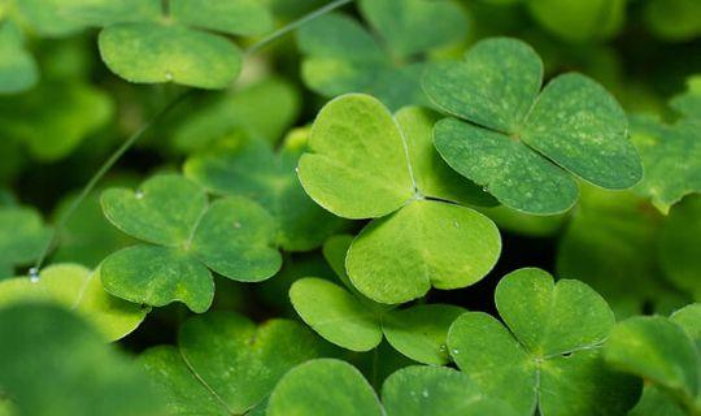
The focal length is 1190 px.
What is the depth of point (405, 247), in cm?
15.8
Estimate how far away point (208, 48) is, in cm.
18.4
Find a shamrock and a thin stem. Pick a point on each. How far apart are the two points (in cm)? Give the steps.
Shamrock: pixel (527, 129), depth: about 16.8 cm
Thin stem: pixel (104, 172), depth: about 18.8 cm
Gap across the image: about 6.4 cm
Depth gap = 18.8 - 16.8 = 2.0 cm
Total distance = sqrt(gap across the image^2 + depth gap^2) = sqrt(6.4^2 + 2.0^2) = 6.7 cm
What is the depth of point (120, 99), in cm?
24.0
